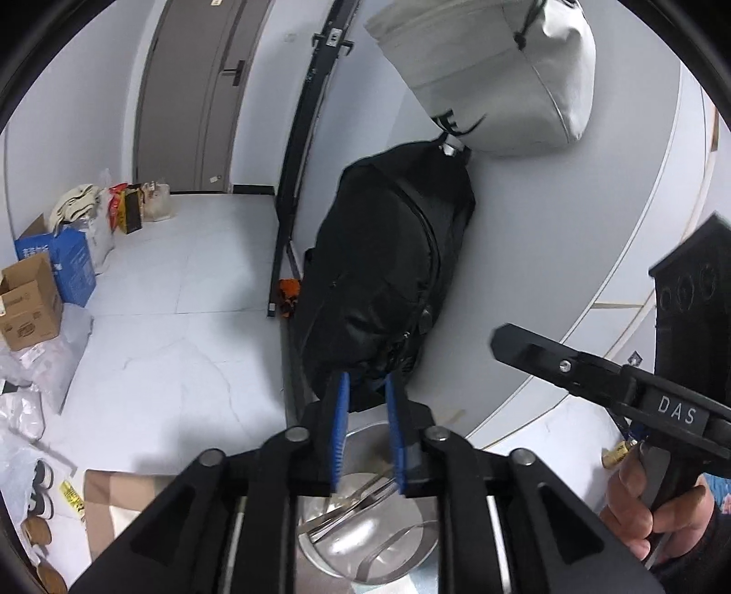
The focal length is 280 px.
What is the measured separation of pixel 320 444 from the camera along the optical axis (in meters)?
0.08

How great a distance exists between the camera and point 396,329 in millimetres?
364

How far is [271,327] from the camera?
1.01 m

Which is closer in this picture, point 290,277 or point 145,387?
point 145,387

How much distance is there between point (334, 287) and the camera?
0.41 m

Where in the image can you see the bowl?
(365, 548)

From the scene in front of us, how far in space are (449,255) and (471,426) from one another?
25.1cm

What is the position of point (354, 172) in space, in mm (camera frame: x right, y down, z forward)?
(-14, -202, 373)

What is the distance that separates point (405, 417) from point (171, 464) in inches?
30.00

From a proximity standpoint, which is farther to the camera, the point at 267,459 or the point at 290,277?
the point at 290,277

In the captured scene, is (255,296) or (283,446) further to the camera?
(255,296)

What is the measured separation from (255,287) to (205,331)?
12.94 inches

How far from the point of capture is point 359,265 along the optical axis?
358 mm

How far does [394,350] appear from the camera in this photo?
1.290 feet

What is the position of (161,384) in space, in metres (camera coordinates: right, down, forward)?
(-0.623, 0.221, 0.685)

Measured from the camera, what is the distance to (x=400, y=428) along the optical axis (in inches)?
3.57

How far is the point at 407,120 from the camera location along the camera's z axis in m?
0.48

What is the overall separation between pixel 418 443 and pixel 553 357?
0.239ft
